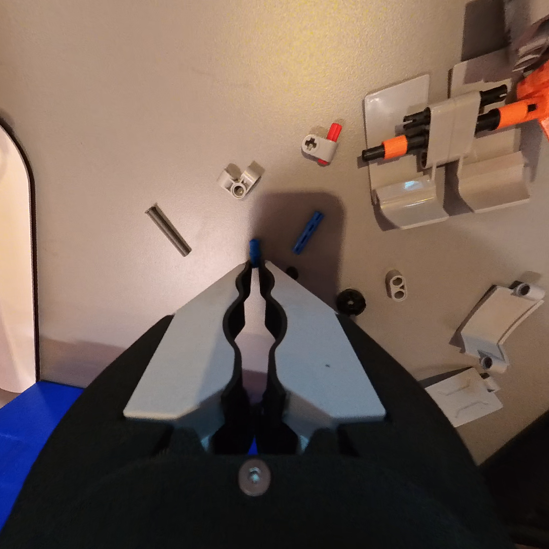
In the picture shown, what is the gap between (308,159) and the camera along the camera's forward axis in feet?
0.428

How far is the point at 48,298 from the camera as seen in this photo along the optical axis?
0.176 meters

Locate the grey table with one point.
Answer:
[179,75]

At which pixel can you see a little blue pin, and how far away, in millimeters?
(254,249), 145 millimeters

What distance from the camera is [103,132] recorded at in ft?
0.432

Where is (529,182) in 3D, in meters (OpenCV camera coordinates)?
(0.110, -0.039, 0.128)

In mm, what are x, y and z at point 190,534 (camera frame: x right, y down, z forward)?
(-13, 41, 39)

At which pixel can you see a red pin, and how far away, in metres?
(335,132), 0.120 metres

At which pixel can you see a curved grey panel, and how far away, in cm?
(497,317), 15.2 cm

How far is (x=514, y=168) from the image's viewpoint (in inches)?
4.59

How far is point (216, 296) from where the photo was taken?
0.103 meters

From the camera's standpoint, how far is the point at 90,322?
18.2cm

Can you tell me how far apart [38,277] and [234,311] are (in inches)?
6.37

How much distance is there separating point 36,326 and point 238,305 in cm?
19.1

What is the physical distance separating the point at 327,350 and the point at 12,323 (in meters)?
0.236

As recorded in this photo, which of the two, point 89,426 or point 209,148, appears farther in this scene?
point 209,148

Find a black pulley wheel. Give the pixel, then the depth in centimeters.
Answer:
(350, 300), 15.2 centimeters

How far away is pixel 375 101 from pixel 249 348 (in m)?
0.148

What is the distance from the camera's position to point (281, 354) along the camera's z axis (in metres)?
0.078

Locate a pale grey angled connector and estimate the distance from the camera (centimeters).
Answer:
(240, 180), 13.0 centimeters

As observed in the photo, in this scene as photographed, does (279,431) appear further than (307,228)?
Yes

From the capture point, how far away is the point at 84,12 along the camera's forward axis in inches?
4.49

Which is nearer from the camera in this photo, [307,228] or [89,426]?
[89,426]
